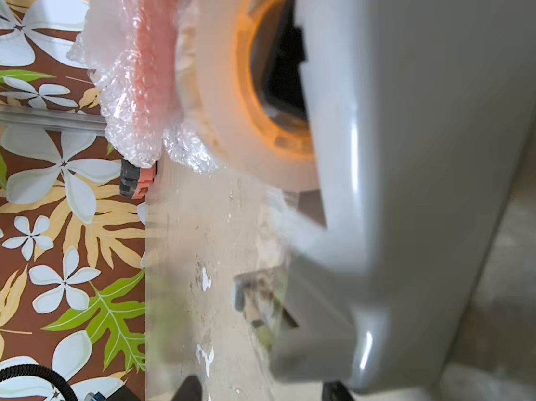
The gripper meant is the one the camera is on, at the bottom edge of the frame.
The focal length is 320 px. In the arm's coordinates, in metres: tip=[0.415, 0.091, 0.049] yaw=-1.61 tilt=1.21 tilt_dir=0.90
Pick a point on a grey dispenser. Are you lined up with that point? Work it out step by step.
Grey dispenser: at (423, 146)
Spot straight below the gripper: (365, 373)
Offset right in the image ≈ 0.050 m
Offset up in the image ≈ 0.057 m
Image right, in the arm's axes = (cos(yaw), sin(yaw)) = (cos(-1.61), sin(-1.61)) = (-0.039, -0.999)
Image up, in the arm's axes = (-sin(yaw), cos(yaw)) = (0.999, -0.039)
Move = offset right × image right + offset up × image up = 0.050 × (-0.039, -0.999) + 0.057 × (0.999, -0.039) = (0.055, -0.052) m
New position = tip + move = (0.415, 0.091) + (0.055, -0.052) = (0.470, 0.039) m
Length of the move = √(0.055² + (-0.052)²) = 0.076 m
Lined up (within 0.02 m)? 0.076 ≥ 0.02, so no
